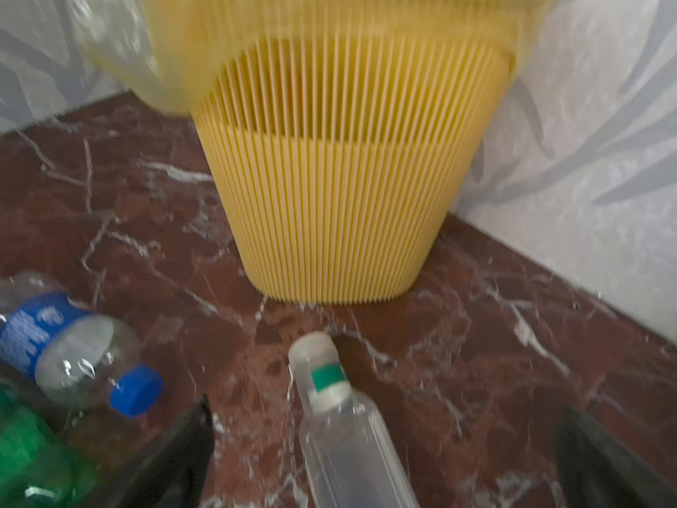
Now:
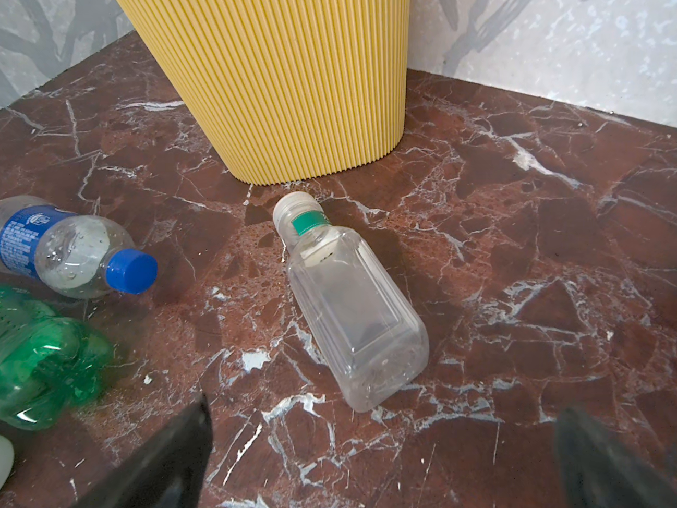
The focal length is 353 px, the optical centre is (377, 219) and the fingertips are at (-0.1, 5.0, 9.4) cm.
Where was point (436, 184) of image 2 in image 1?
[443, 340]
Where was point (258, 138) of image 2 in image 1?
[289, 259]
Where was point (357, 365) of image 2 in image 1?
out of view
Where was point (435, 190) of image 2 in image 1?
[441, 346]
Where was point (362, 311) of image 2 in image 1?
out of view
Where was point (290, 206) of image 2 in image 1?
[310, 353]
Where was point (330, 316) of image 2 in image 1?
out of view
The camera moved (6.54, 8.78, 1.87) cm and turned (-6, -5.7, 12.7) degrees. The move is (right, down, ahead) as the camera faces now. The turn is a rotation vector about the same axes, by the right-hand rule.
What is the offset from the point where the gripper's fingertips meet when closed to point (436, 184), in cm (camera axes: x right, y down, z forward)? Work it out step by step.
Same point in image 1: (443, 340)
Lens distortion: small, but non-square pixels can throw off triangulation
Depth by eye ≈ 33.8 cm
Right of the camera ≈ 5.6 cm
Down from the camera ≈ -3.1 cm
From the fingertips = (right, down, depth) - fingertips = (5.6, -3.1, 33.8) - (-0.1, 5.0, 9.4) = (5.7, -8.1, 24.4) cm
Would closing now pinch that exact spot? no
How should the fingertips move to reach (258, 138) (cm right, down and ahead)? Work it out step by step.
Same point in image 1: (289, 259)
Lens distortion: small
Without the rotation = (289, 259) rotated by (6, 5.7, -12.7) degrees = (332, 236)
Parallax in y = 236 - 138 = 98 px
Pixels from centre = 236 - 219 = 17 px
Depth = (focal length · move down - pixels from centre · move ahead) / parallax = (353 · 8.78 - 17 · 1.87) / 98 = (3099.34 - 31.79) / 98 = 3067.55 / 98 = 31.3 cm
Right of the camera ≈ -10.6 cm
Down from the camera ≈ -6.8 cm
From the fingertips = (right, down, depth) - fingertips = (-10.6, -6.8, 31.3) - (-0.1, 5.0, 9.4) = (-10.5, -11.8, 21.9) cm
Would closing now pinch that exact spot? no
